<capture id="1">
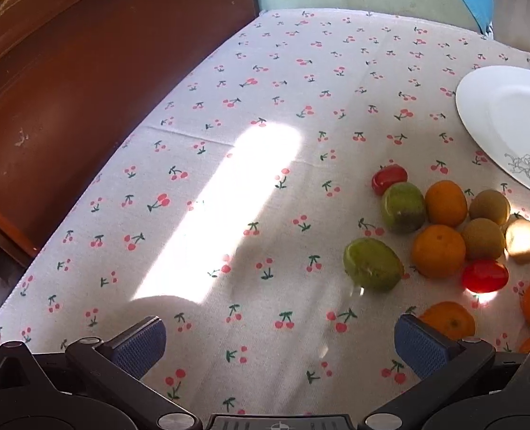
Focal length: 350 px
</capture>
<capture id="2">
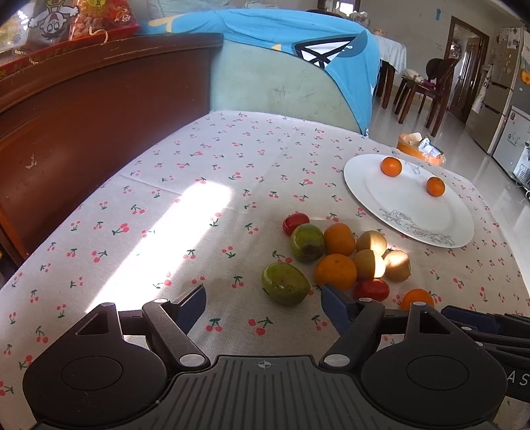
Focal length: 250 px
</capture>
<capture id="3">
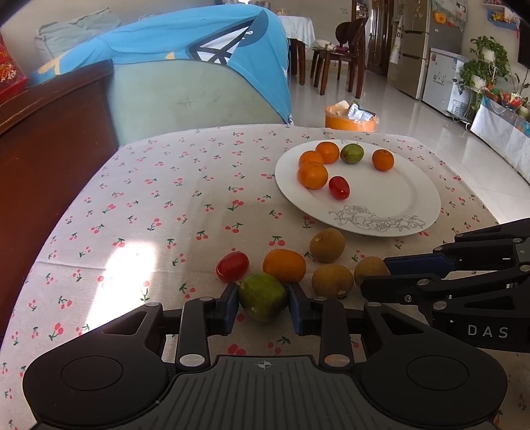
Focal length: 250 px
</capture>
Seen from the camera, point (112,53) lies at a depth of 283 mm.
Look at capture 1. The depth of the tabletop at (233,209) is 249 mm.
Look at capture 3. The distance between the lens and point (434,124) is 1656 mm.
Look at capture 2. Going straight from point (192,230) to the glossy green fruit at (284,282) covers 103 mm.
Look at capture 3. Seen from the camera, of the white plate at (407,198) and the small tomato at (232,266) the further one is the white plate.
